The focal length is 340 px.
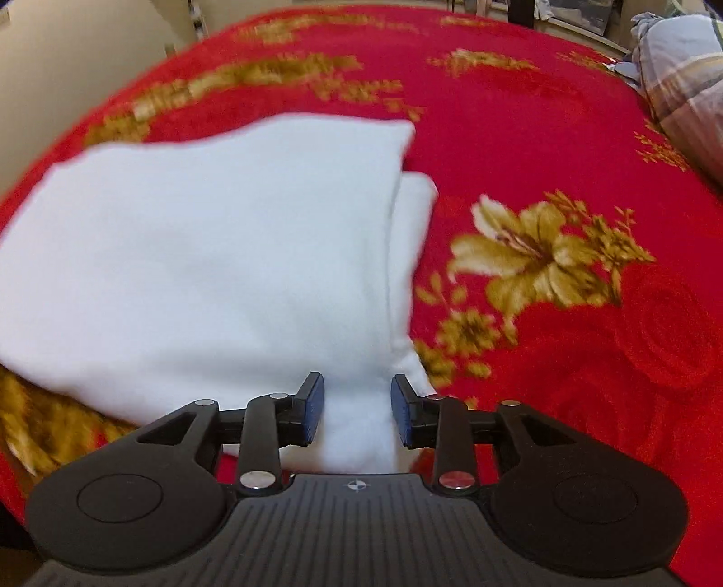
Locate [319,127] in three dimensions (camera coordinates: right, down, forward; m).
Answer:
(-0.033, -0.152, 0.264)

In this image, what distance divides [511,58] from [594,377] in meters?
0.771

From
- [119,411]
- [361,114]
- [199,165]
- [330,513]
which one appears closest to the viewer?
[330,513]

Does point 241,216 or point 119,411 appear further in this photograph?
point 241,216

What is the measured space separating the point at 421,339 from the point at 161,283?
164 mm

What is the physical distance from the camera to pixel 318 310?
0.531ft

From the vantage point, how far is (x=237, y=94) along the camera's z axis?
420 mm

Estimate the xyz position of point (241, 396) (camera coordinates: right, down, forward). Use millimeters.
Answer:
(-54, 44, 147)

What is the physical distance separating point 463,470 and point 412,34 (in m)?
0.939

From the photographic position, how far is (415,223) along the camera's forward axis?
0.193m

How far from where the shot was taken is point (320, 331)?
15.7 cm

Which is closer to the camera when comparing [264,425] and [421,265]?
[264,425]

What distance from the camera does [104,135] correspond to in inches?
16.06

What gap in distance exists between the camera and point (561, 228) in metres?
0.246

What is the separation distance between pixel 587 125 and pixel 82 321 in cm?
66.2

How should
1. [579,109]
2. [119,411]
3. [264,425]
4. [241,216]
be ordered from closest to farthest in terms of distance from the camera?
1. [264,425]
2. [119,411]
3. [241,216]
4. [579,109]

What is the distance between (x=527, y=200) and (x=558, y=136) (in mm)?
194

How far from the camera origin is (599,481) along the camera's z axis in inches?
1.92

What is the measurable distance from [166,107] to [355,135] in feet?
1.347

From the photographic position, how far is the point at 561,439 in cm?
7.0

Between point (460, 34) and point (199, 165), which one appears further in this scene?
point (460, 34)

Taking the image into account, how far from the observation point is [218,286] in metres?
0.178

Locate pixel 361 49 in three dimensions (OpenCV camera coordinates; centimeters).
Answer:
(0.8, -51.1, 54.5)
